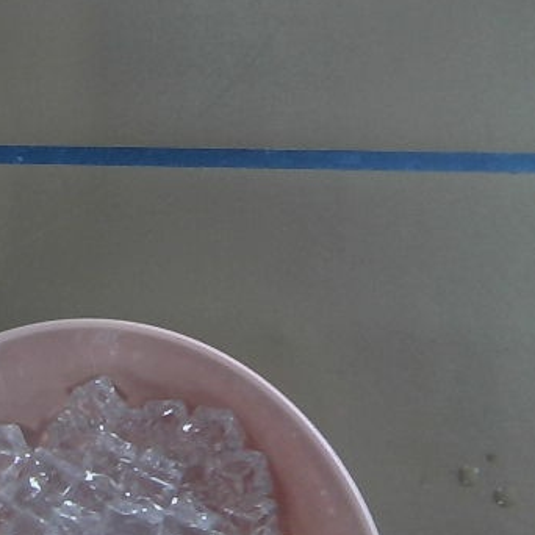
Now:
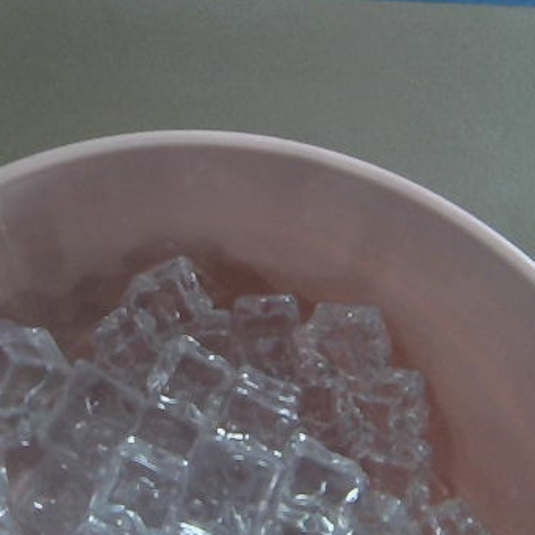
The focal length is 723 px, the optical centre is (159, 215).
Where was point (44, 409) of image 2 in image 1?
[14, 480]
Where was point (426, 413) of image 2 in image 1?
[270, 481]
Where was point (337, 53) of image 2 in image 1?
[230, 210]
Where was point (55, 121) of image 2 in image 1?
[28, 266]
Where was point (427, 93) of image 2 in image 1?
[295, 238]
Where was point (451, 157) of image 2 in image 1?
[312, 286]
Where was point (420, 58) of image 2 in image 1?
[290, 212]
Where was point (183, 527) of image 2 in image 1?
out of view
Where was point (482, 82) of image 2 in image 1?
[336, 229]
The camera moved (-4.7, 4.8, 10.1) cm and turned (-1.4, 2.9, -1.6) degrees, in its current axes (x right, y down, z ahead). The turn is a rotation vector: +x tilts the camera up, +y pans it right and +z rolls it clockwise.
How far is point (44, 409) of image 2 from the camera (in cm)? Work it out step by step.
Same point in image 1: (14, 480)
Lens distortion: small
Without the rotation = (14, 480) rotated by (1.4, -2.9, 1.6) degrees = (-30, 458)
Disparity in x = -30 - 44 = -74 px
Pixels from centre = -30 - 159 = -189 px
Depth = (focal length * move right - pixels from centre * move ahead) / disparity = (723 * (-4.7) - (-189) * 10.1) / (-74) = (-3398.1 - (-1908.9)) / (-74) = -1489.2 / (-74) = 20.1 cm
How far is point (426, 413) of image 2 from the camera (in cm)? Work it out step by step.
Same point in image 1: (270, 481)
Lens distortion: small
Without the rotation = (270, 481) rotated by (1.4, -2.9, 1.6) degrees = (225, 462)
Disparity in x = 225 - 426 = -201 px
Pixels from centre = 225 - 159 = 66 px
Depth = (focal length * move right - pixels from centre * move ahead) / disparity = (723 * (-4.7) - 66 * 10.1) / (-201) = (-3398.1 - 666.6) / (-201) = -4064.7 / (-201) = 20.2 cm
